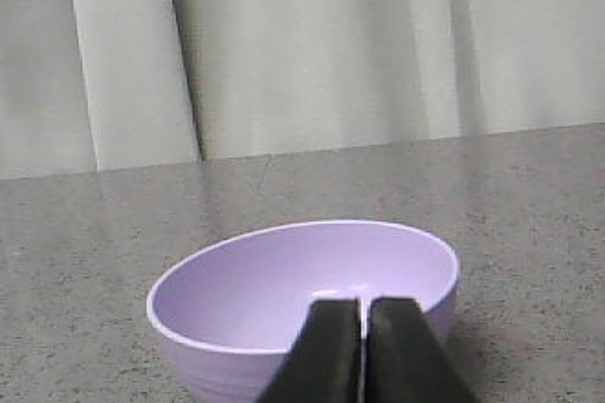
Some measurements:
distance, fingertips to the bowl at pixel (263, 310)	32.6 cm
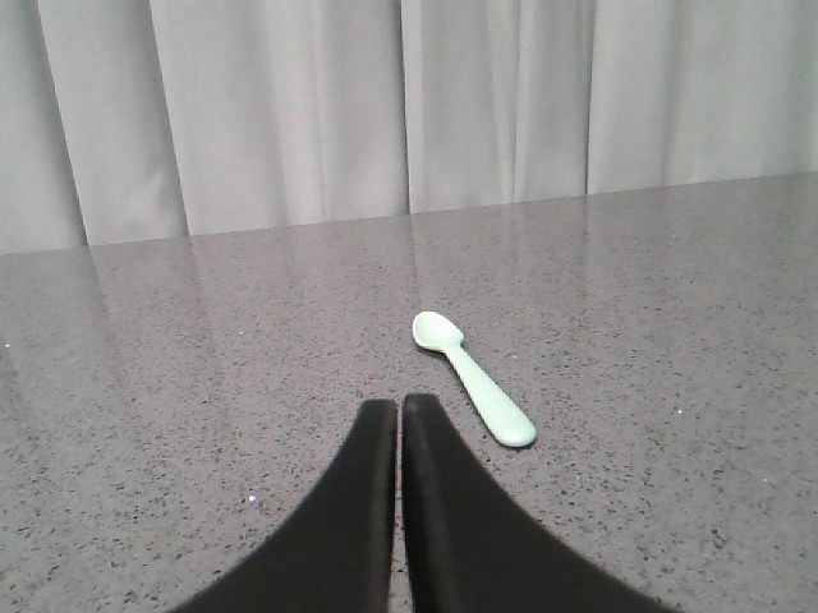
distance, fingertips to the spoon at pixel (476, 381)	26.0 cm
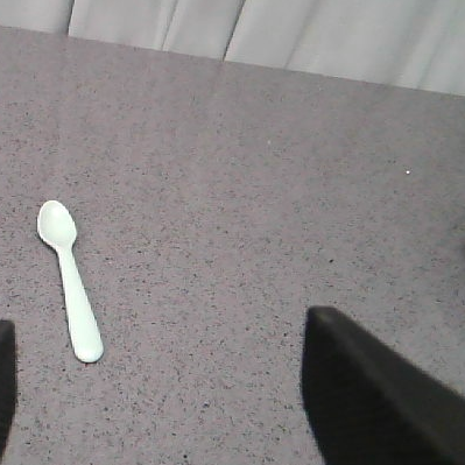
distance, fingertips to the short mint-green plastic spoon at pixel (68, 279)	34.9 cm
